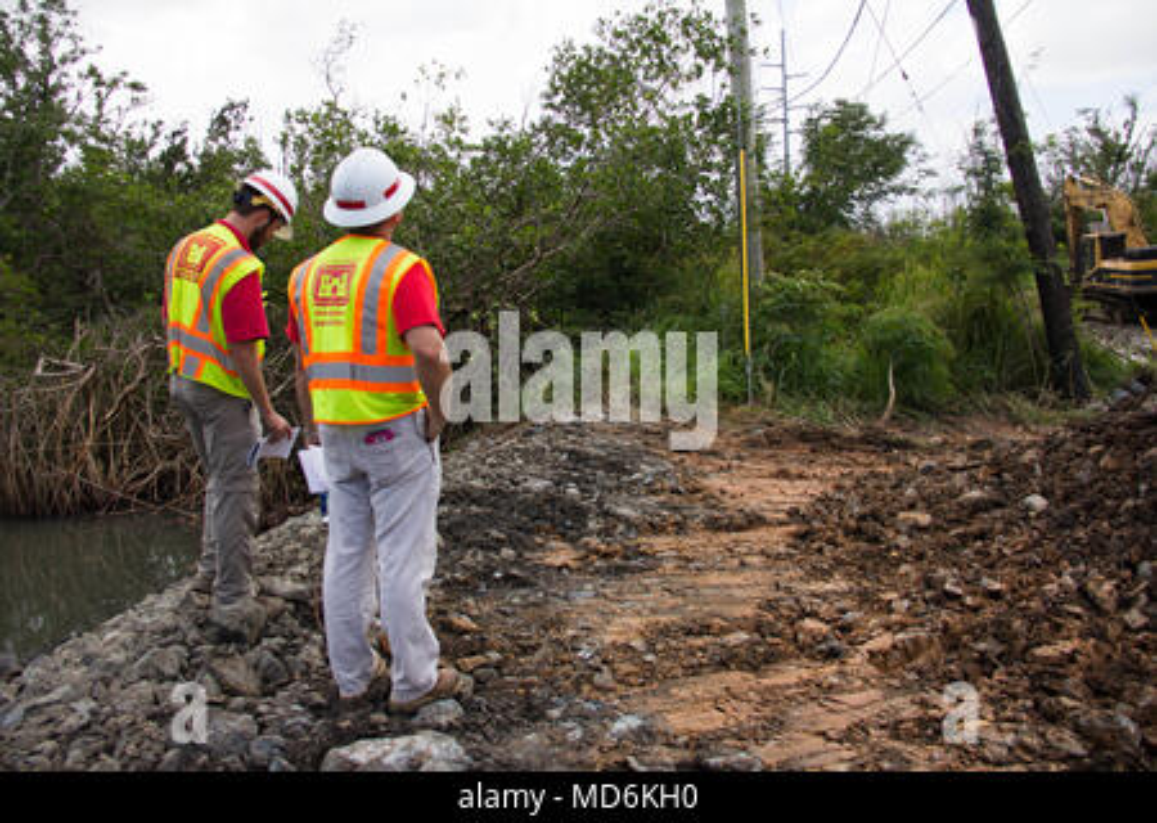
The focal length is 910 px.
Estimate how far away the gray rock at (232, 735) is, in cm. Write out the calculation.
Endpoints: (209, 732), (257, 732)
True size ≈ 17.4 cm
Size in the image = 257 - 209 = 48 px
Distance from the camera = focal length × true size / size in the image = 910 × 17.4 / 48 = 329.9 cm
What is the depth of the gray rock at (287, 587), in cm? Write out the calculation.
Endpoints: (257, 580), (310, 595)
True size ≈ 26.8 cm
Size in the image = √((310 - 257)² + (595 - 580)²) = 55 px
Distance from the camera = focal length × true size / size in the image = 910 × 26.8 / 55 = 443.4 cm
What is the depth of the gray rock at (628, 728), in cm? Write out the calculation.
Endpoints: (609, 727), (652, 726)
True size ≈ 15.3 cm
Size in the image = √((652 - 609)² + (727 - 726)²) = 43 px
Distance from the camera = focal length × true size / size in the image = 910 × 15.3 / 43 = 323.8 cm
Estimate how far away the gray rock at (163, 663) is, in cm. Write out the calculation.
Endpoints: (134, 664), (187, 664)
True size ≈ 21.9 cm
Size in the image = 187 - 134 = 53 px
Distance from the camera = focal length × true size / size in the image = 910 × 21.9 / 53 = 376.0 cm
